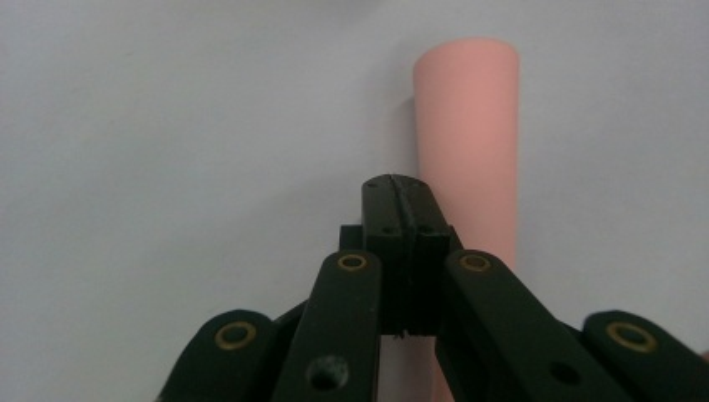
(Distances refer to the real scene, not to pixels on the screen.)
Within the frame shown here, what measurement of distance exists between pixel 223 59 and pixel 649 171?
0.158 metres

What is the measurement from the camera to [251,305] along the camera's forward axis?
0.119 m

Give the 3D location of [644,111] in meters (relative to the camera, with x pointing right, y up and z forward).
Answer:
(0.107, 0.033, 0.132)

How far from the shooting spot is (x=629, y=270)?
0.124 metres

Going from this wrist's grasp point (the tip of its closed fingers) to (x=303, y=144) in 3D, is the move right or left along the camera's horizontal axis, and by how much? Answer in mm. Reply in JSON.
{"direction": "left", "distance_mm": 27}

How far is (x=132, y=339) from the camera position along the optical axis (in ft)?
0.381

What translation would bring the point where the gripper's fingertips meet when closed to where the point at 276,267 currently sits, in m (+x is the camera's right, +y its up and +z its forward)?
(-0.035, -0.014, 0.007)

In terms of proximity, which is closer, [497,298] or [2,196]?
[497,298]

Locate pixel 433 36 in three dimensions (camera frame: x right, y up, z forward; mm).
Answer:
(29, 61, 134)

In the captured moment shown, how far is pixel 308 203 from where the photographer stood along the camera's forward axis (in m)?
0.124

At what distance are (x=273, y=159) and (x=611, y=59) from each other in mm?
130

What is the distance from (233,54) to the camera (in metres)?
0.130

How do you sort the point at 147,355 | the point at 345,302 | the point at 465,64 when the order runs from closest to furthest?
the point at 345,302
the point at 465,64
the point at 147,355

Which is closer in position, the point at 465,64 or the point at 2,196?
the point at 465,64

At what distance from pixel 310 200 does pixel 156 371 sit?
7.3 centimetres

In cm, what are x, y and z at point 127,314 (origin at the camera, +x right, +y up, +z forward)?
(-7.4, -3.7, 11.7)

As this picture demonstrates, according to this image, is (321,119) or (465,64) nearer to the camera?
(465,64)

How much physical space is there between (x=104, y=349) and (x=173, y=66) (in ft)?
0.320

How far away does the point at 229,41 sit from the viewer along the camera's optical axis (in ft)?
0.429

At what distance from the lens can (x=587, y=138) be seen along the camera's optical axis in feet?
0.427

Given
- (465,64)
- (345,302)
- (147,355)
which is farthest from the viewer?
(147,355)

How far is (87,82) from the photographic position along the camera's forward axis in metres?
0.127

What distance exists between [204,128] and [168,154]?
0.015 meters

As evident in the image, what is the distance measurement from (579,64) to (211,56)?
135mm

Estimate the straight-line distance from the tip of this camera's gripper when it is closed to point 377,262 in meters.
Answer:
0.040

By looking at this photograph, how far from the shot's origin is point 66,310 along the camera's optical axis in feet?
0.382

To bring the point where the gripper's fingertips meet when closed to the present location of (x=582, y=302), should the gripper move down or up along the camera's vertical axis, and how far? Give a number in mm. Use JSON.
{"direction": "down", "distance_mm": 27}
